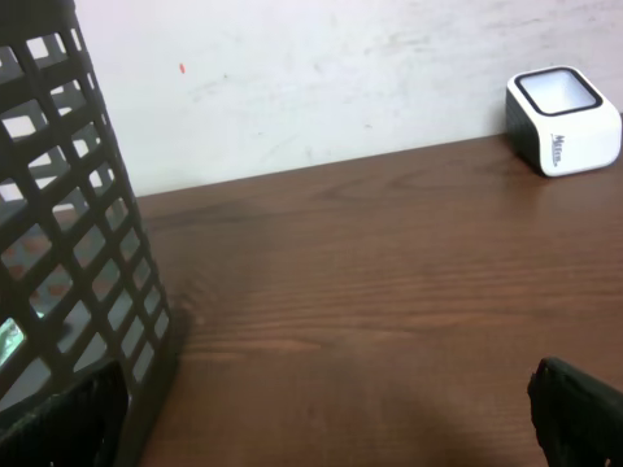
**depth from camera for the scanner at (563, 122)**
Looks like 43.9 cm.

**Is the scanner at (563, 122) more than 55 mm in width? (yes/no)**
yes

